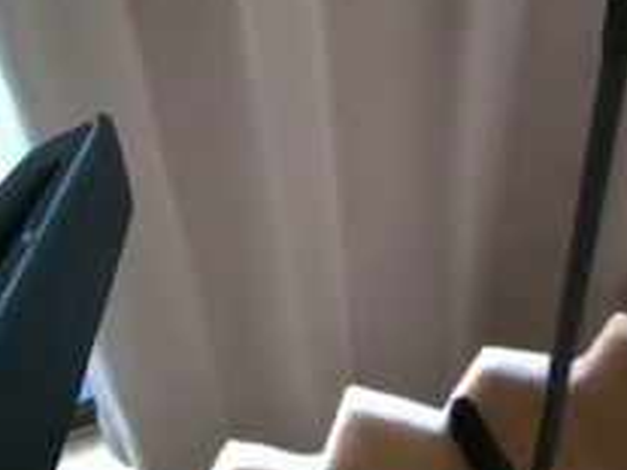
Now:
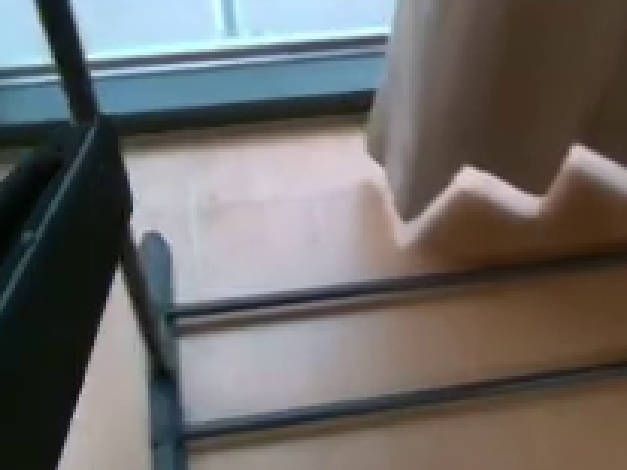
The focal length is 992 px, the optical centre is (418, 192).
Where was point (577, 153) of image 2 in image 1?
[351, 395]
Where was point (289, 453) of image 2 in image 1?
out of view
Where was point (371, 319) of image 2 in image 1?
out of view
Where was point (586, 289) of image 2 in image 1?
out of view
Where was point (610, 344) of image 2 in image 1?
out of view
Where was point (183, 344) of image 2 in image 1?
out of view
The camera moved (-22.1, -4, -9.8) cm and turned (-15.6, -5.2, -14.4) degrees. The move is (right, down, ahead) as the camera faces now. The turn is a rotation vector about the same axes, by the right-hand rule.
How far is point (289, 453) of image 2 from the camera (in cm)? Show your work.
Match in image 1: out of view, so can't triangulate
Depth ~ 125.8 cm
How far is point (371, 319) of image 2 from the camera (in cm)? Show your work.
Match in image 1: out of view, so can't triangulate
Depth ~ 135.5 cm
